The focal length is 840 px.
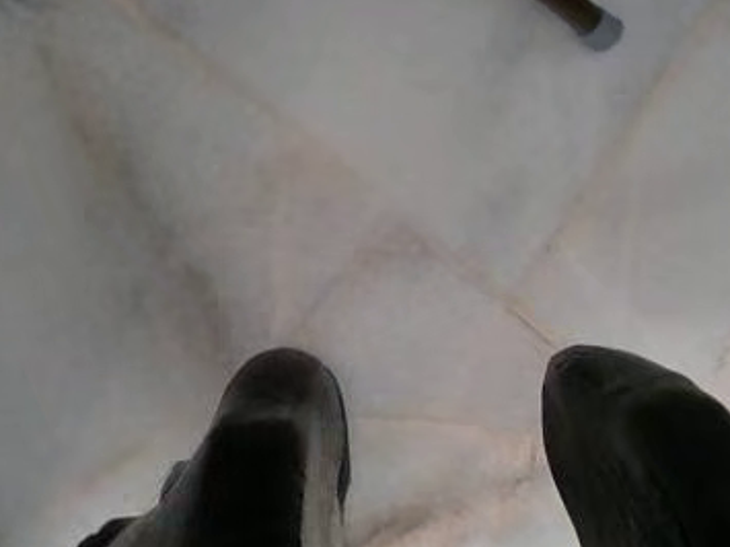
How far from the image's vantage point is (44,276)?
0.631 m

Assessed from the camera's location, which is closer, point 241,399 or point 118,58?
point 241,399

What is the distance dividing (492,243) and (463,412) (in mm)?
130

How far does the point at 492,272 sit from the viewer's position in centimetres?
63.0

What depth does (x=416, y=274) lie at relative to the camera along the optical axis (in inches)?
24.81

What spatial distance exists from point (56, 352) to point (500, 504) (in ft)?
1.171

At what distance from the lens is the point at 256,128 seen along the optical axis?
2.098 feet

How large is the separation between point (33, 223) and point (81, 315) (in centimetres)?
8.0

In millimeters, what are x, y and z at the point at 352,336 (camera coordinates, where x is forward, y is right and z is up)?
(627, -10, -48)

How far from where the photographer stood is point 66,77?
643 millimetres

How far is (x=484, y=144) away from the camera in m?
0.638

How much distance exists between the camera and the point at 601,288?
628 millimetres

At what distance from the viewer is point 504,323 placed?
2.056 ft

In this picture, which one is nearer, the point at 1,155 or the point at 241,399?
the point at 241,399

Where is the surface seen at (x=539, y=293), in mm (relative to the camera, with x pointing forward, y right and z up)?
(628, 132, -15)

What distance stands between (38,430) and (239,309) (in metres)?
0.180

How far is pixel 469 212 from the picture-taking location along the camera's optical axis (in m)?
0.634

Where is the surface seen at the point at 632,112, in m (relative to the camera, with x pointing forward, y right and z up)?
(0.639, 0.203, 0.122)

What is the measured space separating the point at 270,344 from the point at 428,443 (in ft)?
0.463

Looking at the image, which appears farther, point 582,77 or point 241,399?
point 582,77

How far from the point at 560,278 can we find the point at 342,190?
0.586 ft
